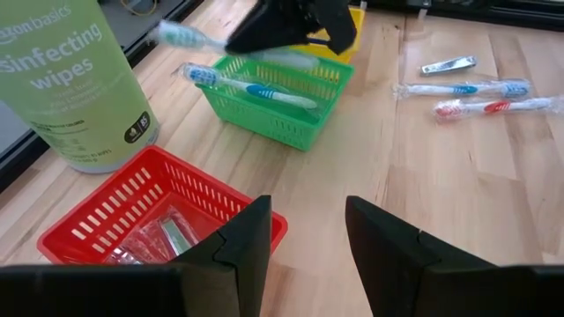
What would it take, sideways and vertically, for the arm to point at the toothbrush at (200, 74)?
Answer:
left by 100mm; up by 39mm
How far is the green tray at (285, 122) from the end effector fingertips?
Answer:
186mm
Along the approach direction, how far must the gripper still advance to reach the toothbrush at (200, 74)?
Answer:
218mm
